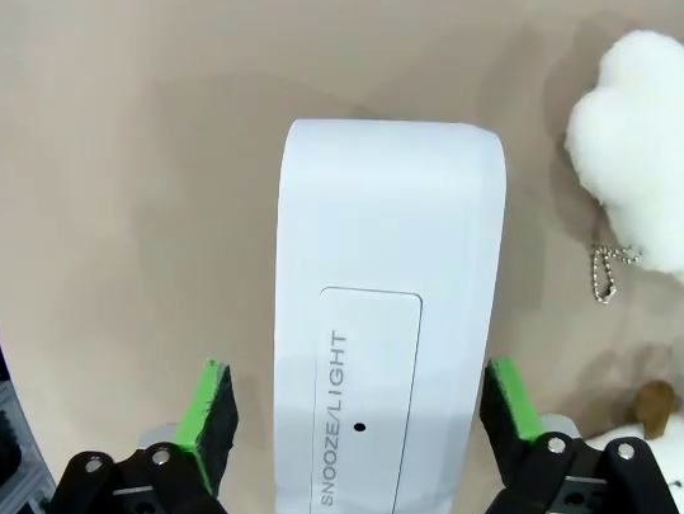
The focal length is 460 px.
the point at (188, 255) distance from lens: 16.4 cm
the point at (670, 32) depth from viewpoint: 14.2 cm
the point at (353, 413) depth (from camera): 10.0 cm
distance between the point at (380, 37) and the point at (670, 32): 12.8 cm
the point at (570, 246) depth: 16.1 cm
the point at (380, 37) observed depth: 14.8 cm
